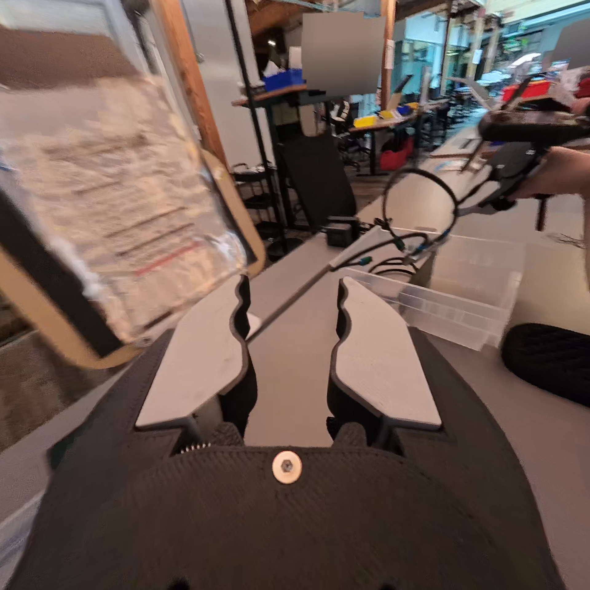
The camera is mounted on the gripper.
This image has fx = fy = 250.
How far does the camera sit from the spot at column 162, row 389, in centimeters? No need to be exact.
7 cm
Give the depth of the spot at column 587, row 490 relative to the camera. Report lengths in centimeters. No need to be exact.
25 cm
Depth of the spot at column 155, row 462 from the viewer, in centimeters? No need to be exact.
5 cm
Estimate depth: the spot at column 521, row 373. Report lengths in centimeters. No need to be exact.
35 cm
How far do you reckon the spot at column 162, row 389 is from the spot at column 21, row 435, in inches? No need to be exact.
76 in
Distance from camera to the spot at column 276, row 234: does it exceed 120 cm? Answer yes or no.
Yes
